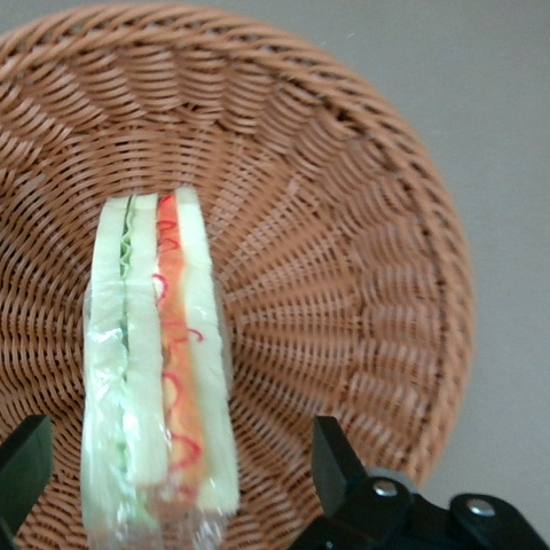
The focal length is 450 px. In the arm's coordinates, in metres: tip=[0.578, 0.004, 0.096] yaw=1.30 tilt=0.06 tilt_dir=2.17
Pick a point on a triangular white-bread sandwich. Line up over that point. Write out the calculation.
Triangular white-bread sandwich: pixel (219, 489)
Going straight down, the gripper lands at: (185, 423)
Error right in the picture ≈ 0.011 m
Error up in the picture ≈ -0.009 m
Picture right, in the arm's axes = (cos(yaw), sin(yaw)) = (cos(1.30), sin(1.30)) = (0.267, 0.964)
Picture up, in the arm's axes = (-sin(yaw), cos(yaw)) = (-0.964, 0.267)
Move = error right * picture right + error up * picture up = 0.011 * (0.267, 0.964) + (-0.009) * (-0.964, 0.267) = (0.012, 0.008) m
New position = tip + move = (0.578, 0.004) + (0.012, 0.008) = (0.590, 0.012) m
Distance to move = sqrt(0.012^2 + 0.008^2) = 0.014 m
Already lined up (within 0.02 m)? 0.014 < 0.02, so yes
